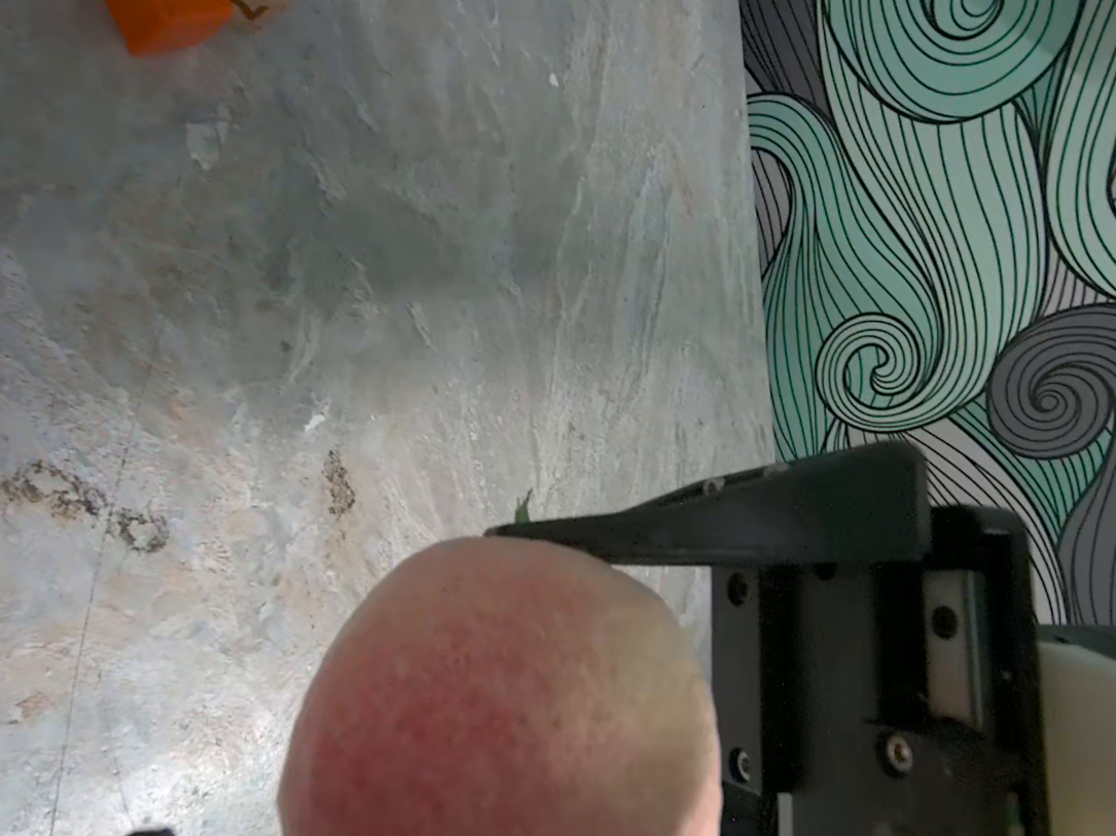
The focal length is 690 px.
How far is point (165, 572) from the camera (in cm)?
26.3
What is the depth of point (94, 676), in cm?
24.5
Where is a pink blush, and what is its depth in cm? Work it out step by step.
Position in the image: (502, 799)
Edge pixels: (277, 804), (720, 804)
Span in the image = 720 - 277 = 443 px
Actual span: about 6.7 cm
Distance from the camera = focal length * actual span / span in the image = 690 * 6.7 / 443 = 10.4 cm
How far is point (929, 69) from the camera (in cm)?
61.9
